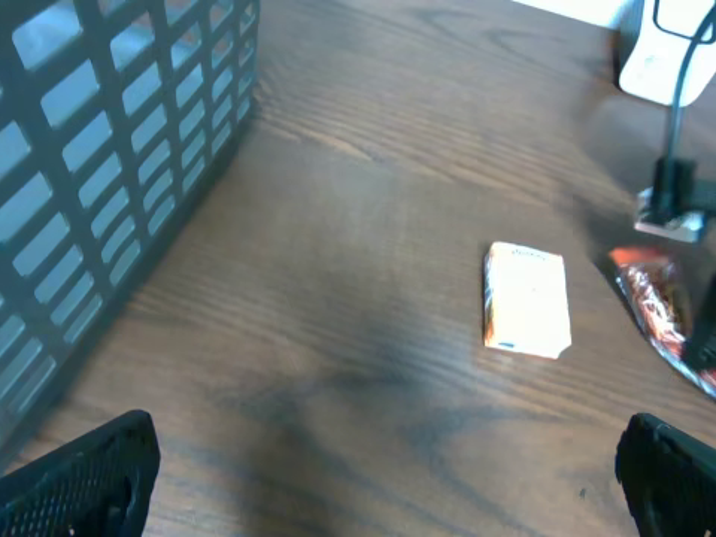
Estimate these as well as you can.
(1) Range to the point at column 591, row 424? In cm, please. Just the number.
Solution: 30.3
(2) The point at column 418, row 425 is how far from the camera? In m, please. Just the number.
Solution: 0.288
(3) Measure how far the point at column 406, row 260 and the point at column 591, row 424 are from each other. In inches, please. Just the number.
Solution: 6.5
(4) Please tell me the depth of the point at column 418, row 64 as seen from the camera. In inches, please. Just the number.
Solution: 18.6
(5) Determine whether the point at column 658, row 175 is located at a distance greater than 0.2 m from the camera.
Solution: yep
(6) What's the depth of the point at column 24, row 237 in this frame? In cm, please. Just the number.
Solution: 18.0
